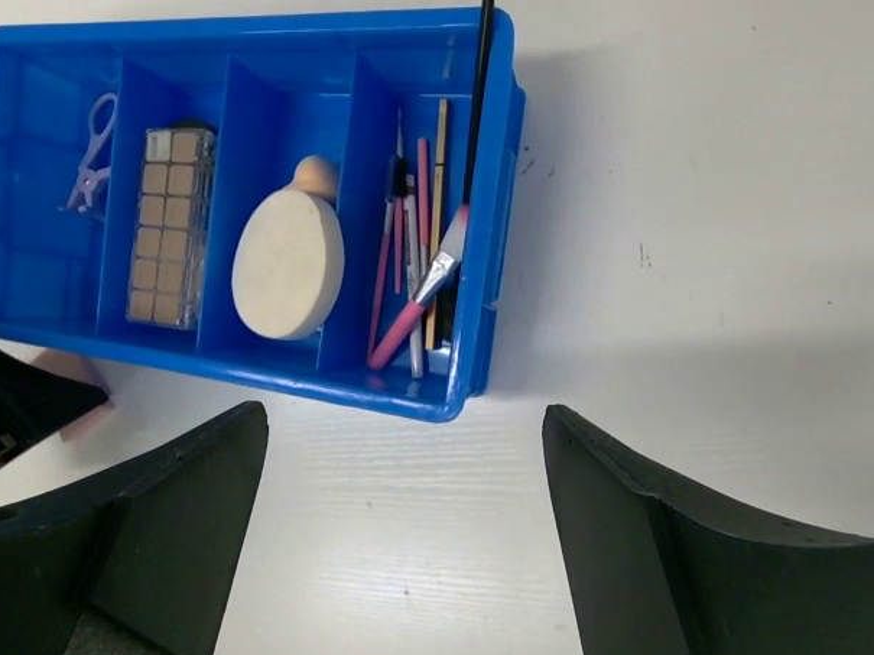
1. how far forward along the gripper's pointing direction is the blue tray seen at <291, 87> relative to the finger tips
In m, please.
0.286 metres.
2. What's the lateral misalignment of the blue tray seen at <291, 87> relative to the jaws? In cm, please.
8.4 centimetres left.
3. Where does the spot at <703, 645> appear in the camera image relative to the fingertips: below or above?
Below.
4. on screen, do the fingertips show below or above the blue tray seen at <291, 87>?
Below.
